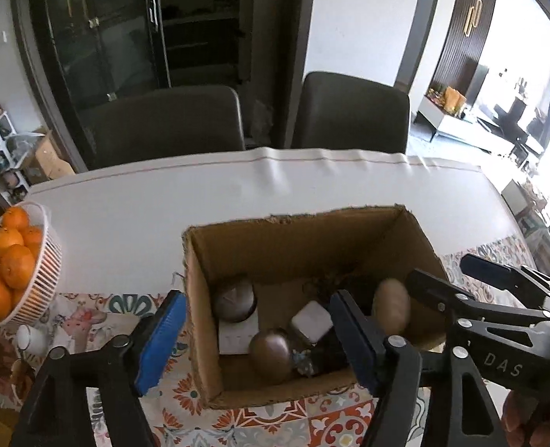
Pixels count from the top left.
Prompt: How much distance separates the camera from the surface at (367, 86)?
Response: Approximately 59.9 cm.

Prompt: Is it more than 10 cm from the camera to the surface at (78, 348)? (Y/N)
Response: Y.

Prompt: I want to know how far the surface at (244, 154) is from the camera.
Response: Approximately 48.7 cm.

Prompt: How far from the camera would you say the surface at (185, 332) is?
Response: Approximately 27.8 cm.

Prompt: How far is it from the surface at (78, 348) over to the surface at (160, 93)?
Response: Approximately 50.3 cm.

